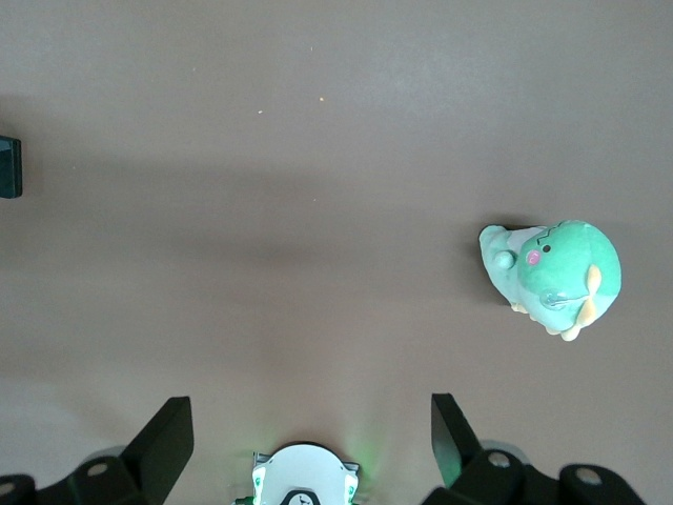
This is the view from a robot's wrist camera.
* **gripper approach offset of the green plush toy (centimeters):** 26.3
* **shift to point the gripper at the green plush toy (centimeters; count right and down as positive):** (24.4, -0.9)
